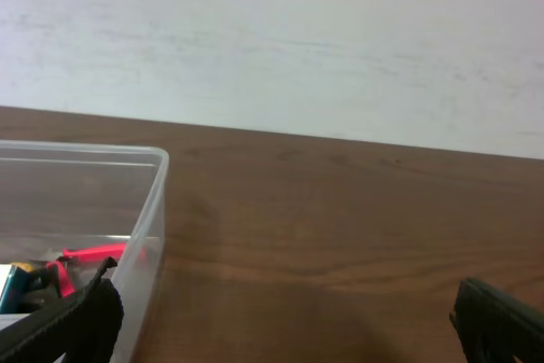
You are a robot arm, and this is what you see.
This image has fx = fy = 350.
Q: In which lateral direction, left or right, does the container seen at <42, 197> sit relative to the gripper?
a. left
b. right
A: a
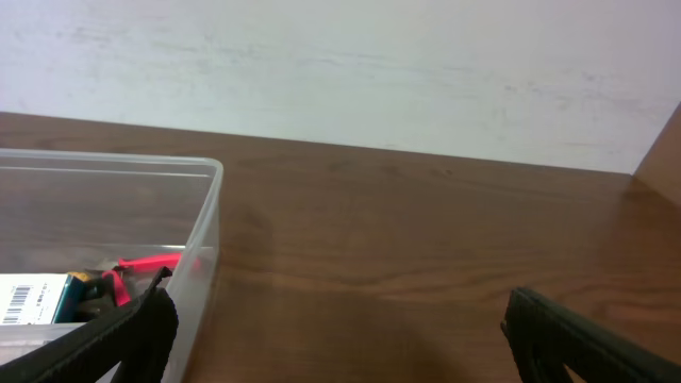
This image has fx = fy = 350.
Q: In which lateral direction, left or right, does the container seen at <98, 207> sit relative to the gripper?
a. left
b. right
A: a
